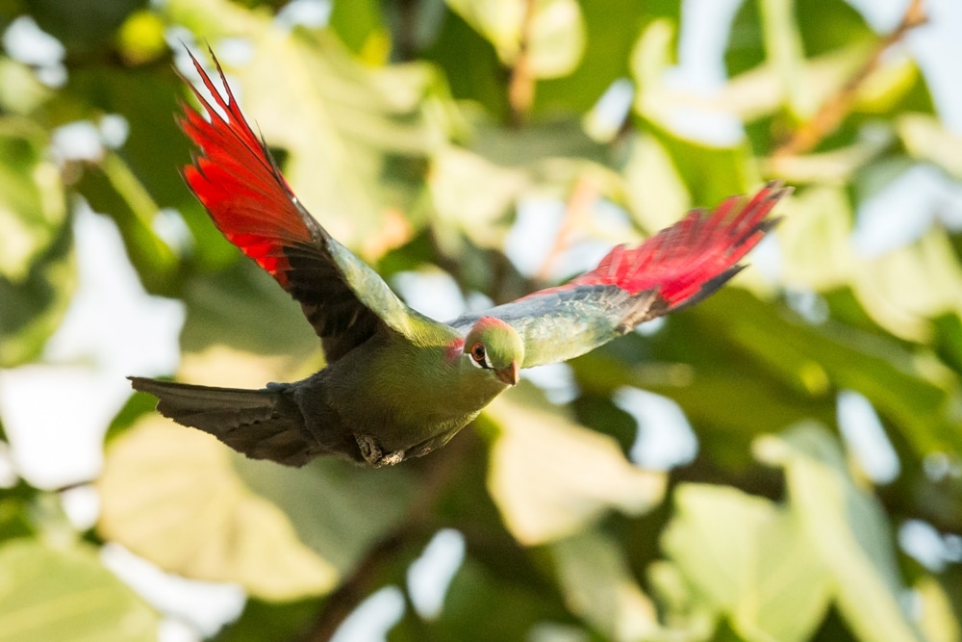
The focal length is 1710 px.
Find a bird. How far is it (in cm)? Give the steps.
Position in the image: (397, 344)
Endpoints: (128, 377), (739, 267)
Size in pixels = √((739 − 128)² + (377 − 267)²) = 621 px
Physical size ≈ 30.0 cm
Depth = focal length × physical size / size in pixels = 1710 × 30.0 / 621 = 82.6 cm
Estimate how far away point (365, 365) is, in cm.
82.4
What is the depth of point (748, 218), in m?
0.968
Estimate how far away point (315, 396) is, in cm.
84.7
